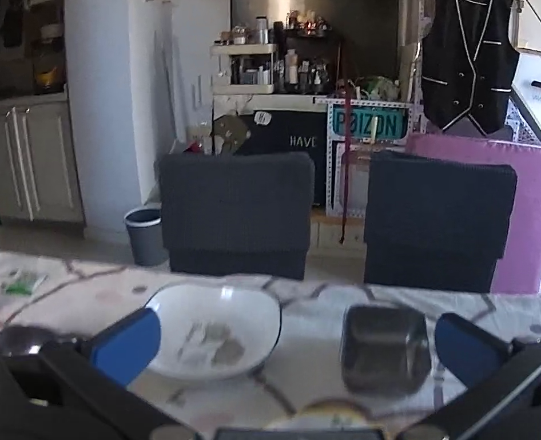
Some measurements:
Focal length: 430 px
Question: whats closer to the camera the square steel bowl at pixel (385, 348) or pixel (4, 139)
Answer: square steel bowl at pixel (385, 348)

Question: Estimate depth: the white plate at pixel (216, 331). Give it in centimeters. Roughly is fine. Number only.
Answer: 59

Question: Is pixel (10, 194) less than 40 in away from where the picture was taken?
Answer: nope

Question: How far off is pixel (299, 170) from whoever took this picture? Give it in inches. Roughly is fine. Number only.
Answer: 41

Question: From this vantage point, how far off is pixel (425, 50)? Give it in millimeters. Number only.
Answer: 1769

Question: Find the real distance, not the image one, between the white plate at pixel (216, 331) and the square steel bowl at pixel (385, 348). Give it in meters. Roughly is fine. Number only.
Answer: 0.24

